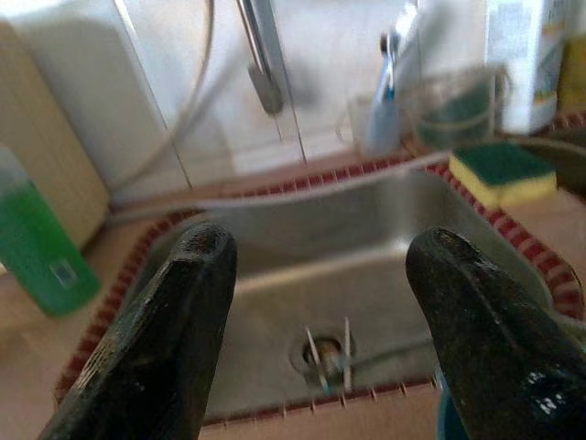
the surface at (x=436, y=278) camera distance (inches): 3.5
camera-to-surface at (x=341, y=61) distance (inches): 20.4
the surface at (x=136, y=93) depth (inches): 20.4
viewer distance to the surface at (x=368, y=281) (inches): 21.4
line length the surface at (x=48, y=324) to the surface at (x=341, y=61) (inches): 18.8
